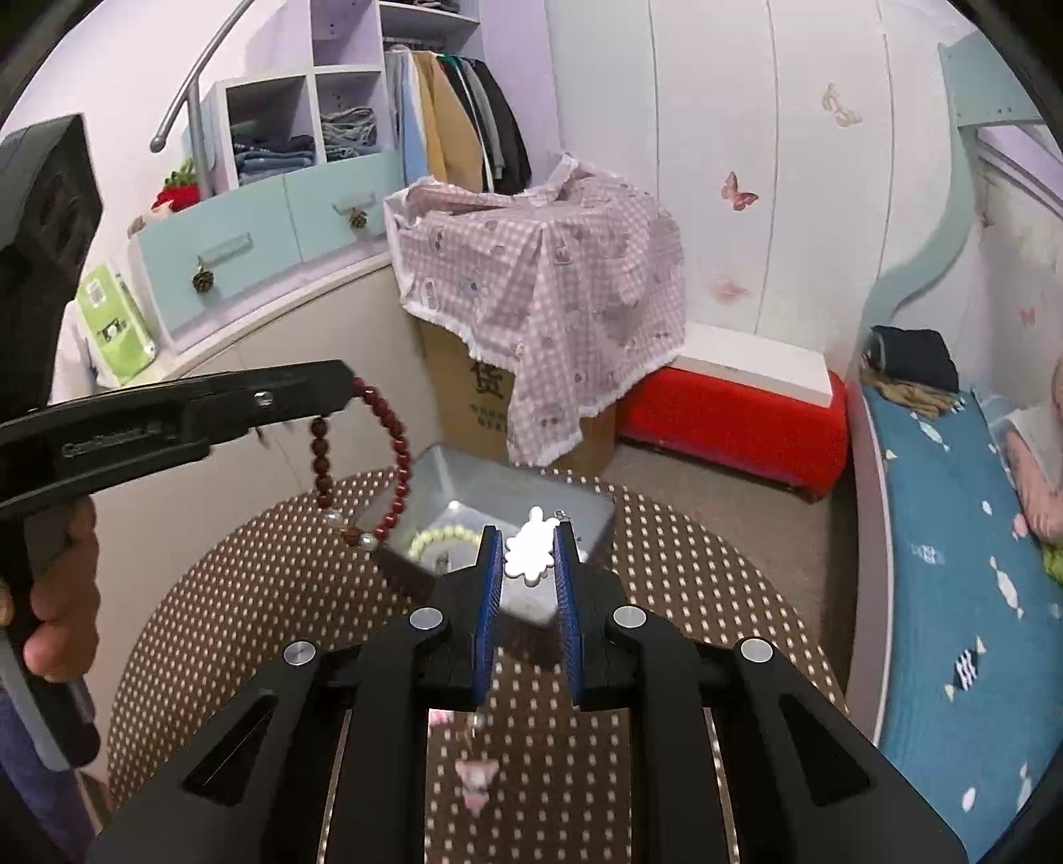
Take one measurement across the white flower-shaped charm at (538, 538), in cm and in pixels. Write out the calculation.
Physical span ≈ 2.3 cm
Endpoints: (513, 578), (552, 517)
Apparent span = √((552 - 513)² + (578 - 517)²) = 72 px
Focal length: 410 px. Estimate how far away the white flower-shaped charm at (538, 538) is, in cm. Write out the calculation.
Depth = focal length × physical span / apparent span = 410 × 2.3 / 72 = 13.1 cm
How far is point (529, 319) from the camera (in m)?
0.795
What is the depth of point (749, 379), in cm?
108.7
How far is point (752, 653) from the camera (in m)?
0.063
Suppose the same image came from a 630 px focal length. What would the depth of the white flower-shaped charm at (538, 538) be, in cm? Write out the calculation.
Depth = focal length × physical span / apparent span = 630 × 2.3 / 72 = 20.1 cm
